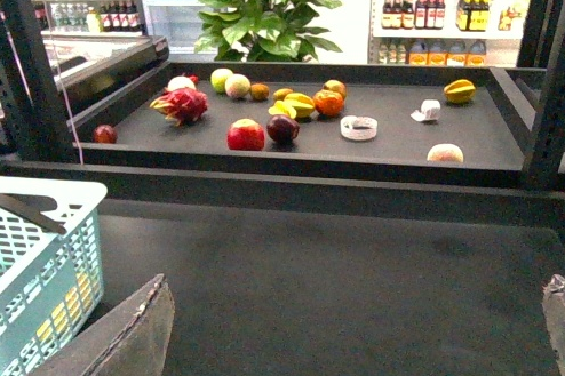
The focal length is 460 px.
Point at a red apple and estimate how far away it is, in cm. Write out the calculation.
Position in the image: (245, 135)
Opposite edges: (228, 134), (263, 134)
Size in pixels = 263 - 228 = 35 px
Actual size ≈ 8.6 cm
Distance = focal length × actual size / size in pixels = 460 × 8.6 / 35 = 113.0 cm
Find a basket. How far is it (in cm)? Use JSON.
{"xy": [37, 289], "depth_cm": 52.5}
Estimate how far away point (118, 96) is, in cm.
130.8
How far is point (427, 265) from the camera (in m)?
0.748
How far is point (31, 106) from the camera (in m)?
0.937
